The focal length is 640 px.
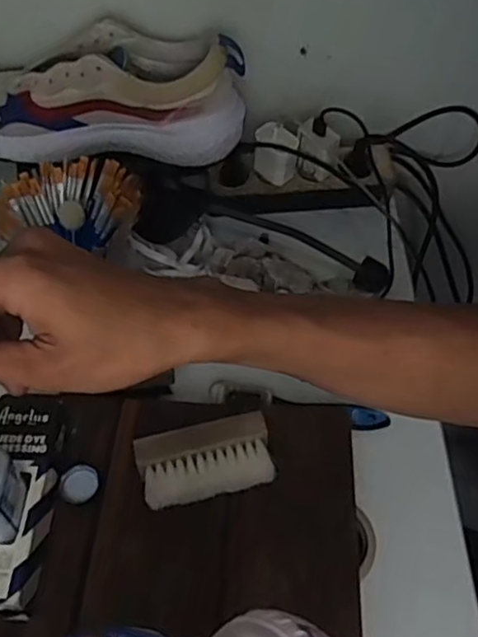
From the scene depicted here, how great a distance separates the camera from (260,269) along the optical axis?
616 millimetres

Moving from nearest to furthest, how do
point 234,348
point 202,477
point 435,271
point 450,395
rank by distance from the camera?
point 234,348
point 450,395
point 202,477
point 435,271

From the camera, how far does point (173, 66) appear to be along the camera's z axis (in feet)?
2.048

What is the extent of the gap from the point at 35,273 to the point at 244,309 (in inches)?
4.37

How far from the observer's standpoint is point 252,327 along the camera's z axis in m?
0.335

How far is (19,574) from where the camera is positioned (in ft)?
1.313

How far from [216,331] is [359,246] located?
39.4 centimetres

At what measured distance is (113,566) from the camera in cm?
44.7

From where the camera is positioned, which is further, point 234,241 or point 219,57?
point 234,241

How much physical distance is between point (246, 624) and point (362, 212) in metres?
0.505

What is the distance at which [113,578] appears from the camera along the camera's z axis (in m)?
0.444

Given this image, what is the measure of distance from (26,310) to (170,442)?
19.4 centimetres

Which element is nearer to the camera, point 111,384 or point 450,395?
point 111,384

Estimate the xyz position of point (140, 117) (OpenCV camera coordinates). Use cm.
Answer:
(-9.2, -18.9, 59.2)

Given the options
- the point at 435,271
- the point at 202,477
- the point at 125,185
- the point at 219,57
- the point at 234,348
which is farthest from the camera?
the point at 435,271

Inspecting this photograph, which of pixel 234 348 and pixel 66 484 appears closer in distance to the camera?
pixel 234 348

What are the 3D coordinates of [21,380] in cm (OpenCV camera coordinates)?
(-10.4, 2.9, 30.3)

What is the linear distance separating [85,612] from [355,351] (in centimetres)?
25.1

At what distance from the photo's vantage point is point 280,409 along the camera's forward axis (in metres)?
0.501

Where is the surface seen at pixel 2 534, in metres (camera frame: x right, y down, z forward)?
(-0.153, 0.139, 0.412)

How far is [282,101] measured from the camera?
77.8cm

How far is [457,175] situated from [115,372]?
57.5 centimetres

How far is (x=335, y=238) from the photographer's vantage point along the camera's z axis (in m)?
0.687
